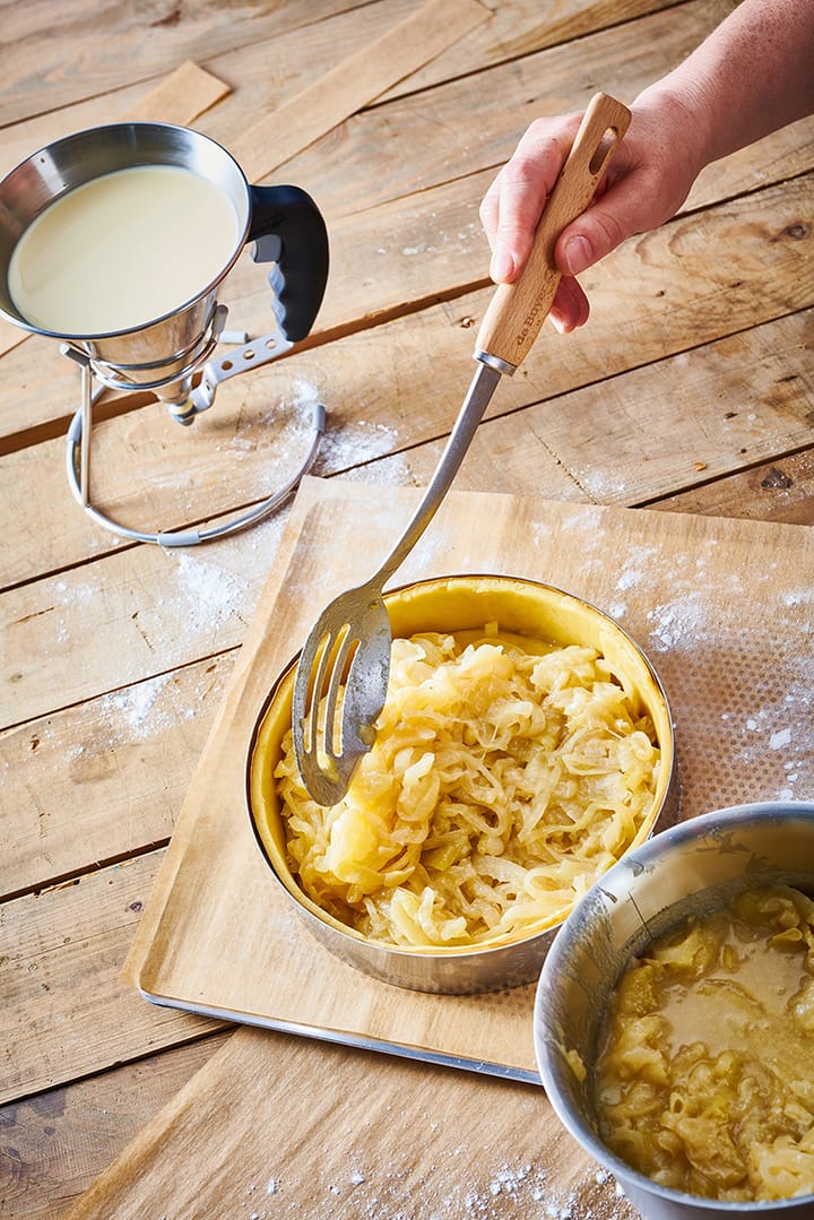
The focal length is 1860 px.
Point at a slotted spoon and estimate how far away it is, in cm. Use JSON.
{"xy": [360, 612], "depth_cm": 81.3}
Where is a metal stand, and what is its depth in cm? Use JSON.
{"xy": [182, 415], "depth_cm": 97.3}
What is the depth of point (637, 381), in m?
0.979
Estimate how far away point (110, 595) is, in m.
0.957
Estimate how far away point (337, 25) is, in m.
1.198
